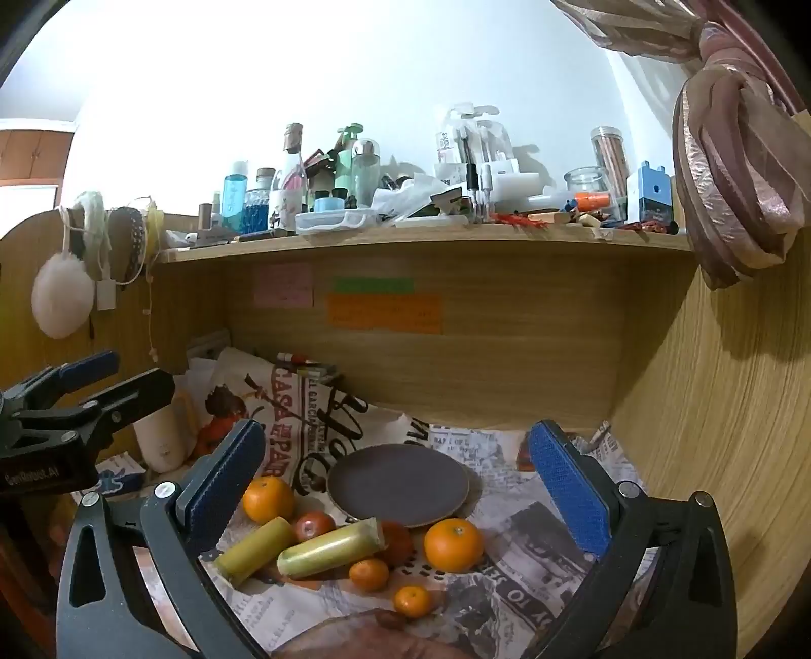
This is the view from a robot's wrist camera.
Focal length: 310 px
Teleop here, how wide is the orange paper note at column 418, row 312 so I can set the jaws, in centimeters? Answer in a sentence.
The real-world width of the orange paper note at column 418, row 312 is close to 5.9 cm.
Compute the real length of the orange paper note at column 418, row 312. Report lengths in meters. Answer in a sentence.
End to end, the orange paper note at column 418, row 312 spans about 0.204 m.
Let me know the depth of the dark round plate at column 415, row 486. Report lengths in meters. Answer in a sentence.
From where the picture was taken, the dark round plate at column 415, row 486 is about 0.409 m away.
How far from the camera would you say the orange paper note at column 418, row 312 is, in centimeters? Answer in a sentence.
The distance between the lens and the orange paper note at column 418, row 312 is 51.8 cm.
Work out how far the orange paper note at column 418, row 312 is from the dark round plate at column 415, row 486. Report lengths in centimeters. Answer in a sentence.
Measured in 3D, the distance from the orange paper note at column 418, row 312 to the dark round plate at column 415, row 486 is 27.5 cm.
